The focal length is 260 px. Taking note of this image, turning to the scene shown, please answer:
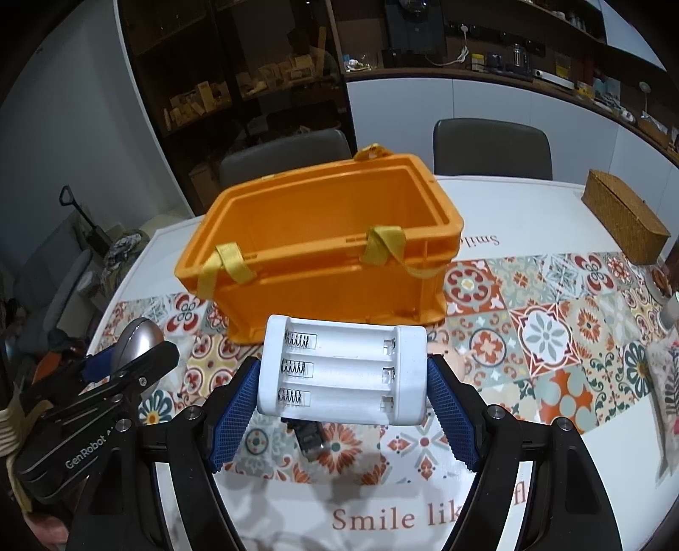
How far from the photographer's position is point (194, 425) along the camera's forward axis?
0.220 ft

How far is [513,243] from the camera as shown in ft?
1.253

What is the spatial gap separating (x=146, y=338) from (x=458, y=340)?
1.027ft

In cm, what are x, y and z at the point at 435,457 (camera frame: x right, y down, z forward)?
(9.2, 16.6, 21.3)

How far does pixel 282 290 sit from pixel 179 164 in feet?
3.873

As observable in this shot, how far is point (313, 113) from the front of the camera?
3.599 feet

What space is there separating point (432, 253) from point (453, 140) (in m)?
0.478

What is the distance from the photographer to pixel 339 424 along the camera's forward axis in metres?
0.255

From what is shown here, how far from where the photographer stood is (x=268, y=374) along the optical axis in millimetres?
107

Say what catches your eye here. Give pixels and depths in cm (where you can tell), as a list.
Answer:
- wicker box (624,220)
- crate (323,270): 23.9 cm
- ball (138,343): 12.7 cm
- white battery holder (341,374): 11.4 cm

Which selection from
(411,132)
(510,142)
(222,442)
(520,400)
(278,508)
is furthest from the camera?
(411,132)

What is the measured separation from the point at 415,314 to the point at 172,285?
0.475m

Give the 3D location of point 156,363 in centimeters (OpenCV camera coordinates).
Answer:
(-11.1, 4.2, 12.2)

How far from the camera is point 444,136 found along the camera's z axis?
20.20 inches

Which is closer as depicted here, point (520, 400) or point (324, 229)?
point (520, 400)

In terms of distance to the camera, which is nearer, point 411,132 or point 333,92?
point 411,132

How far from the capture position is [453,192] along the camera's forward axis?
507 mm

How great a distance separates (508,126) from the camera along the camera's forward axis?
0.482 metres
